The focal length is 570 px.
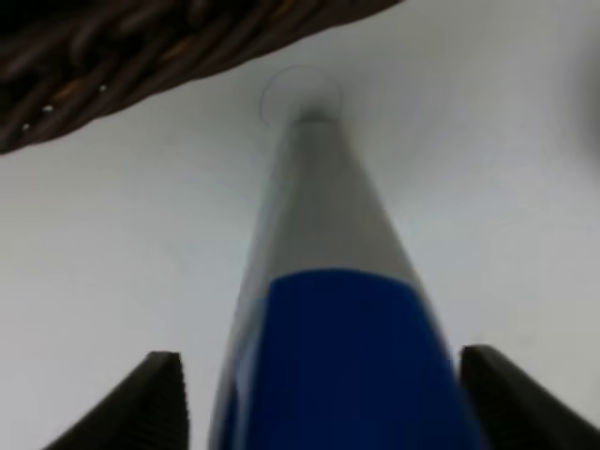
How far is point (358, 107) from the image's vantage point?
197 mm

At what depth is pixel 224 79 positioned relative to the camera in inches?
7.66

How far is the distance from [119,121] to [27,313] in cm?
9.4

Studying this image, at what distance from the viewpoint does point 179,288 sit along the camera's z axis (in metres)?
0.23

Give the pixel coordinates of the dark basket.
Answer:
(142,56)

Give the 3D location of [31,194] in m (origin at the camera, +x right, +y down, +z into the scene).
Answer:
(-0.102, -0.013, 0.214)

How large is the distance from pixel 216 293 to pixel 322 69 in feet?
0.32

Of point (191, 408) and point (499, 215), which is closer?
point (499, 215)

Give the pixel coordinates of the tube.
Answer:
[328, 282]

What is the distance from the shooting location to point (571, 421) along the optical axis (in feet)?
0.29

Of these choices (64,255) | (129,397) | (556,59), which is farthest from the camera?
(64,255)

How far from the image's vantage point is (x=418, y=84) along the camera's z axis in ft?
0.64

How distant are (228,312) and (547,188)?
0.13 meters

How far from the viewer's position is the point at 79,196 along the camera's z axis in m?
0.21

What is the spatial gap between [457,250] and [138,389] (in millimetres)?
148

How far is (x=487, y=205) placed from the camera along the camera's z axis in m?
0.21

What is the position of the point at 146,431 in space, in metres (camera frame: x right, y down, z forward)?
(-0.027, 0.034, 0.097)

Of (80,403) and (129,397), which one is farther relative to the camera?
(80,403)

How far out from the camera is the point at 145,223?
218 millimetres
